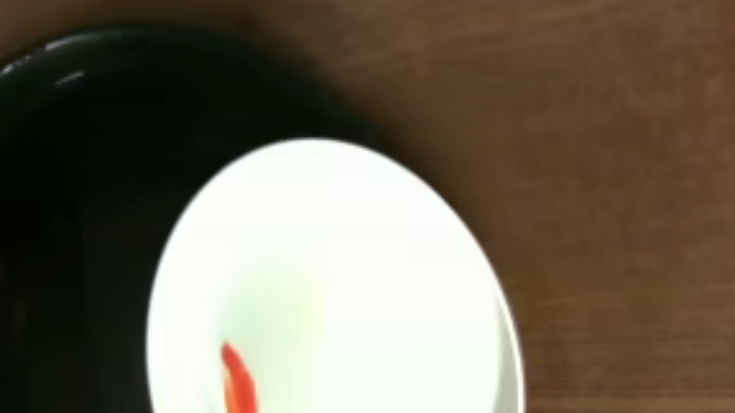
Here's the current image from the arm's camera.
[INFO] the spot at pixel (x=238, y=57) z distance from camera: 36.4 centimetres
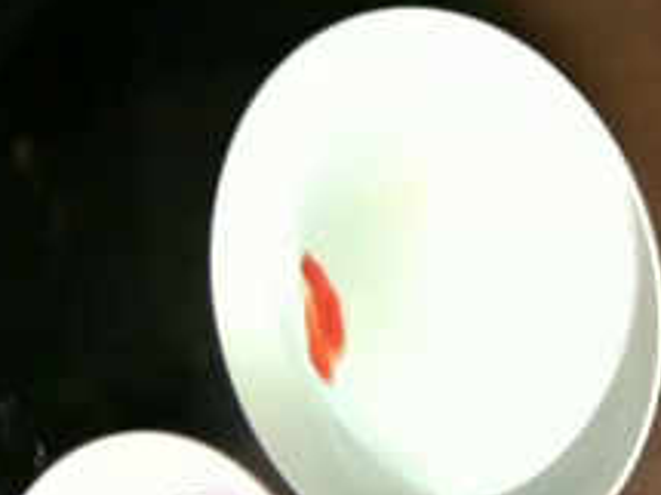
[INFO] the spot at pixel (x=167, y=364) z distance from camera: 44.1 centimetres
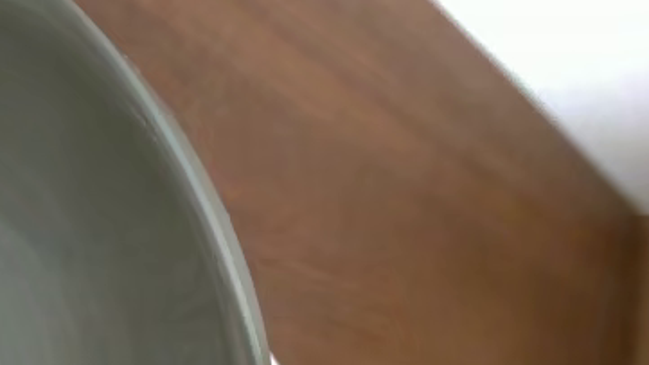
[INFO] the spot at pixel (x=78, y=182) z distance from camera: 12.1 centimetres
